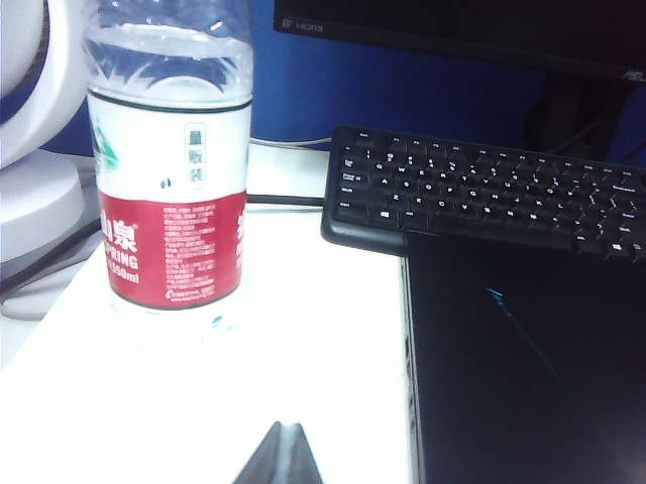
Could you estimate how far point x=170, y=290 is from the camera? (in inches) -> Roughly 7.9in.
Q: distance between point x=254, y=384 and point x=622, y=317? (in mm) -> Roughly 216mm.
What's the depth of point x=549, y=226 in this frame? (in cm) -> Roughly 37.2cm.
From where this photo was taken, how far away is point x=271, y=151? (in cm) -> Roughly 50.6cm.
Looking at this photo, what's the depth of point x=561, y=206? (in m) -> Roughly 0.393m.
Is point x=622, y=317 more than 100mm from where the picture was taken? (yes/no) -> Yes.
